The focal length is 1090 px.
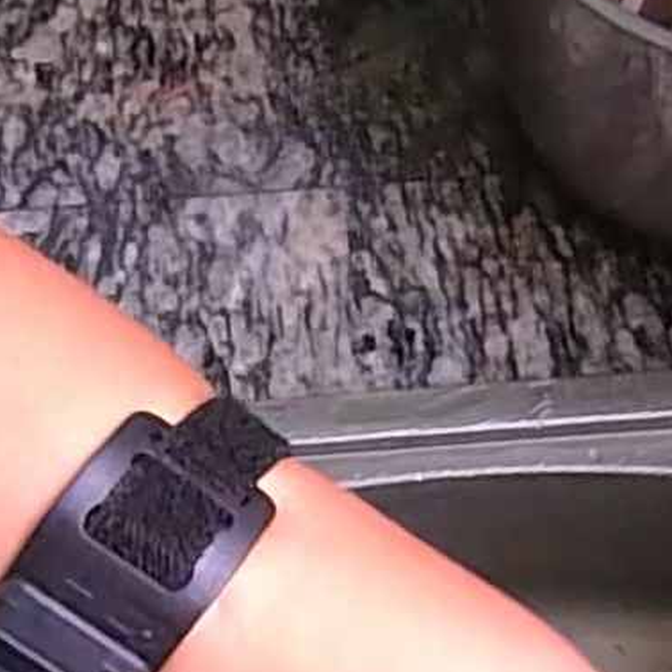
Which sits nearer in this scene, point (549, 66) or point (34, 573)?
point (34, 573)

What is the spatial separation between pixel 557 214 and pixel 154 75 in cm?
19.4

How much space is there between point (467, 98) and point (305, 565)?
305 millimetres

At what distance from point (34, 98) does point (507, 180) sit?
0.21 meters

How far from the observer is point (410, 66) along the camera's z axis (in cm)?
49.7

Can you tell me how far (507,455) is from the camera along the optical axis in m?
0.40

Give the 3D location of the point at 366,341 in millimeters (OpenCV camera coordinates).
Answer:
(13, 2, 435)

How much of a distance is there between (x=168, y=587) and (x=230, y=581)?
0.041ft

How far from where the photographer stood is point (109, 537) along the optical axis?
0.701 feet

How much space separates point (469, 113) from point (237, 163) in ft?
0.34

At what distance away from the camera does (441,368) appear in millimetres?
425

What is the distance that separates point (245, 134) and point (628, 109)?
16.6 centimetres

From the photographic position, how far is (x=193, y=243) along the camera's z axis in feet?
1.52

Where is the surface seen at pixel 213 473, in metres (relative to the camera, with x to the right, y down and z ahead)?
(-0.024, 0.028, 0.226)

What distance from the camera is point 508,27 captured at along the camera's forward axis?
0.49m

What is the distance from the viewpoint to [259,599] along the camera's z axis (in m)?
0.22

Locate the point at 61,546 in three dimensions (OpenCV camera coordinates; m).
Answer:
(-0.051, 0.040, 0.216)

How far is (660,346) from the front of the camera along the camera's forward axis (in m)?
0.42

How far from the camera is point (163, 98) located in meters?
0.50
